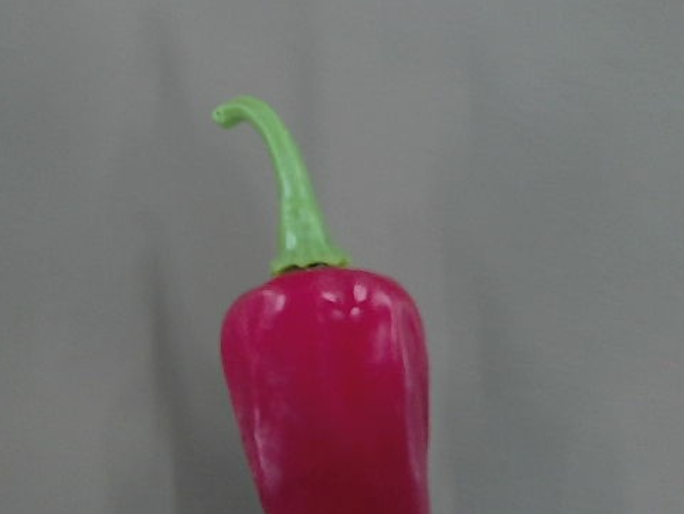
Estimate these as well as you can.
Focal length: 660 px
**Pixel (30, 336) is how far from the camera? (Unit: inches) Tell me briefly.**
In camera coordinates, pixel (30, 336) has a depth of 8.3 in.

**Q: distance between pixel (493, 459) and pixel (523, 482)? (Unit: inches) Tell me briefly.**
From pixel (493, 459) to pixel (523, 482) it is 0.5 in.

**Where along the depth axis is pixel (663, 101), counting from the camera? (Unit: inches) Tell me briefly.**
The estimated depth of pixel (663, 101) from the camera is 9.1 in.

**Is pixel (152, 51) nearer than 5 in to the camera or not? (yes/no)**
no

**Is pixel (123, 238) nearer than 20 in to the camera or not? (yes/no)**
yes

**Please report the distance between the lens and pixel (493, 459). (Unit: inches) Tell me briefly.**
Seen from the camera, pixel (493, 459) lies at a depth of 8.8 in.

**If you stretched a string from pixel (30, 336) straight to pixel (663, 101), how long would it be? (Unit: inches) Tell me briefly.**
Measured point to point, pixel (30, 336) and pixel (663, 101) are 9.0 in apart.

